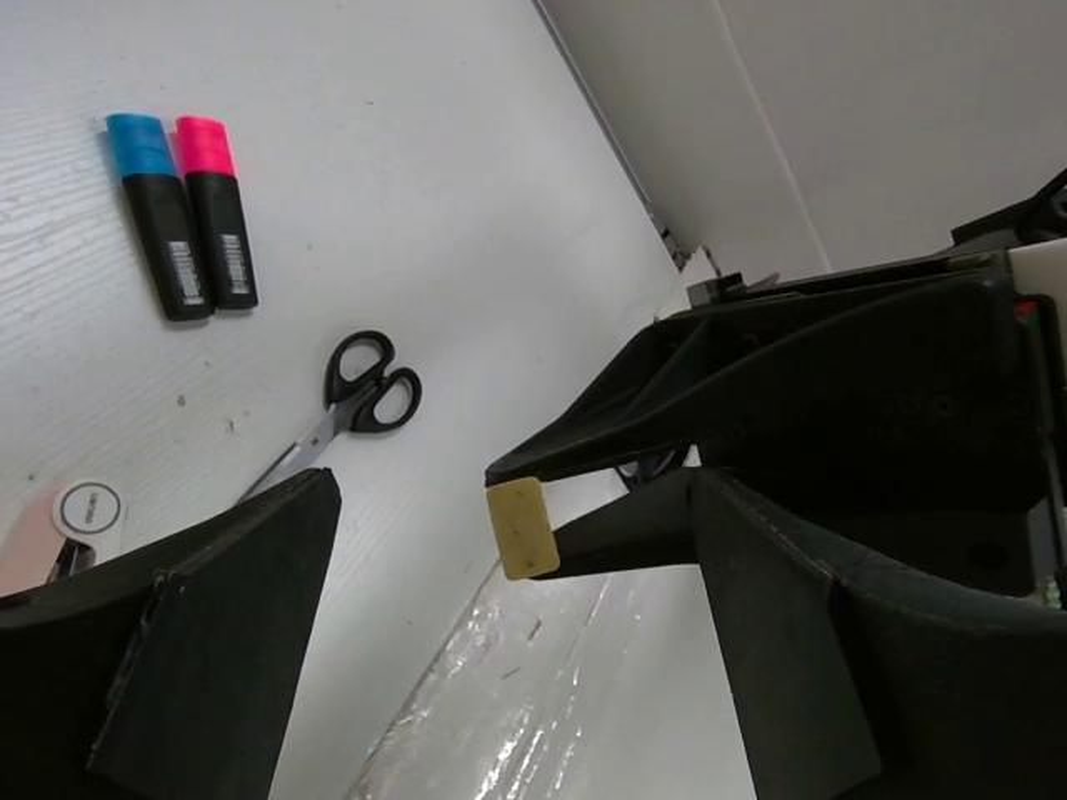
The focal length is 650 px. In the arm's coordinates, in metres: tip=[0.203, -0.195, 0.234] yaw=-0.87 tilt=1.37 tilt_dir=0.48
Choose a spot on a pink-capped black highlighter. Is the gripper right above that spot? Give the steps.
Pink-capped black highlighter: pixel (205, 159)
Going straight down, the gripper lands at: (512, 480)
Gap right in the picture ≈ -0.027 m
Gap up in the picture ≈ 0.214 m
Picture right, in the arm's axes = (cos(yaw), sin(yaw)) = (cos(-0.87), sin(-0.87)) = (0.645, -0.764)
Picture up, in the arm's axes = (-sin(yaw), cos(yaw)) = (0.764, 0.645)
Move = gap right × picture right + gap up × picture up = -0.027 × (0.645, -0.764) + 0.214 × (0.764, 0.645) = (0.146, 0.159) m
Target = tip + move = (0.203, -0.195) + (0.146, 0.159) = (0.349, -0.036) m
Distance to move = √(0.146² + 0.159²) = 0.216 m
Lined up (within 0.02 m)? 0.216 ≥ 0.02, so no
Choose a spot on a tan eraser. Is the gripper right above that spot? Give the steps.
Tan eraser: pixel (524, 537)
Going straight down, the gripper lands at: (512, 480)
Gap right in the picture ≈ 0.006 m
Gap up in the picture ≈ -0.012 m
Picture right, in the arm's axes = (cos(yaw), sin(yaw)) = (cos(-0.87), sin(-0.87)) = (0.645, -0.764)
Picture up, in the arm's axes = (-sin(yaw), cos(yaw)) = (0.764, 0.645)
Move = gap right × picture right + gap up × picture up = 0.006 × (0.645, -0.764) + (-0.012) × (0.764, 0.645) = (-0.005, -0.012) m
Target = tip + move = (0.203, -0.195) + (-0.005, -0.012) = (0.198, -0.207) m
Distance to move = √((-0.005)² + (-0.012)²) = 0.013 m
Lined up (within 0.02 m)? 0.013 < 0.02, so yes
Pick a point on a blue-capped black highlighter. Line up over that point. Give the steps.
Blue-capped black highlighter: pixel (157, 200)
Going straight down, the gripper lands at: (512, 480)
Gap right in the picture ≈ -0.043 m
Gap up in the picture ≈ 0.178 m
Picture right, in the arm's axes = (cos(yaw), sin(yaw)) = (cos(-0.87), sin(-0.87)) = (0.645, -0.764)
Picture up, in the arm's axes = (-sin(yaw), cos(yaw)) = (0.764, 0.645)
Move = gap right × picture right + gap up × picture up = -0.043 × (0.645, -0.764) + 0.178 × (0.764, 0.645) = (0.108, 0.148) m
Target = tip + move = (0.203, -0.195) + (0.108, 0.148) = (0.311, -0.047) m
Distance to move = √(0.108² + 0.148²) = 0.183 m
Already lined up (within 0.02 m)? 0.183 ≥ 0.02, so no
